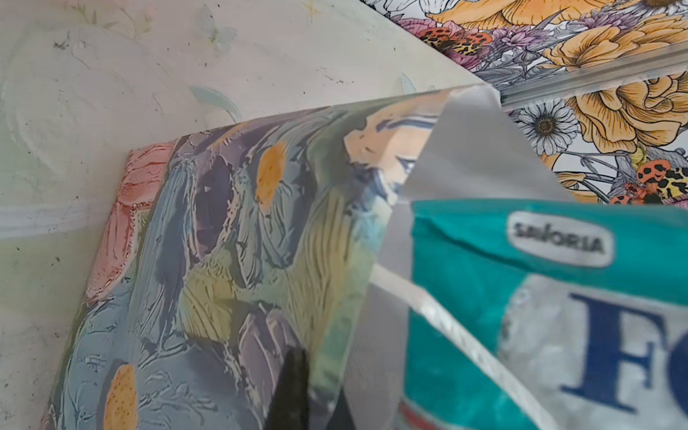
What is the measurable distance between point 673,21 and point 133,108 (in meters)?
0.831

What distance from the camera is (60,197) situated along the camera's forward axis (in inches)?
9.85

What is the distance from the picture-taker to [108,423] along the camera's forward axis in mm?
171

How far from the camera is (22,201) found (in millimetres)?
234

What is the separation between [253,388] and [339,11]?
1.538 feet

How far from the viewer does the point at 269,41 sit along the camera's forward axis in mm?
390

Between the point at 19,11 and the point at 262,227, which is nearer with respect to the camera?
the point at 262,227

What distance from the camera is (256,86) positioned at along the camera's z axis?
0.376m

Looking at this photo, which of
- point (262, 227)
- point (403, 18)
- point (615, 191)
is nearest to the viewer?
point (262, 227)

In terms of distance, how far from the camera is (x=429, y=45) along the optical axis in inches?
27.06

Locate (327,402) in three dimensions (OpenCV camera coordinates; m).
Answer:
(-0.004, 0.034, 0.084)

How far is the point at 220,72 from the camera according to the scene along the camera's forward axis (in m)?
0.345

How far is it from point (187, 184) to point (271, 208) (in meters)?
0.082

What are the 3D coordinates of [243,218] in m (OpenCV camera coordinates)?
(-0.036, 0.001, 0.135)

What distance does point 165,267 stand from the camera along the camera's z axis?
0.172 m

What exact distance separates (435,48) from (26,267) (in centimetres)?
67.7

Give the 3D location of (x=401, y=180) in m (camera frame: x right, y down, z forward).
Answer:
(0.013, -0.008, 0.093)

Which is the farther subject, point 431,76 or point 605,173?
point 605,173

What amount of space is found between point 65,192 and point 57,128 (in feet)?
0.139

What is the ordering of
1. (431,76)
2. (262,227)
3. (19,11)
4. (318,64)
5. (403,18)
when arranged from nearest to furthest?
(262,227) < (19,11) < (318,64) < (403,18) < (431,76)

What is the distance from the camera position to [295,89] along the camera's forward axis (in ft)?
1.360

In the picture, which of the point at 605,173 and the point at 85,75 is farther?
the point at 605,173

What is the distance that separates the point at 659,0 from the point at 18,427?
86.6 centimetres
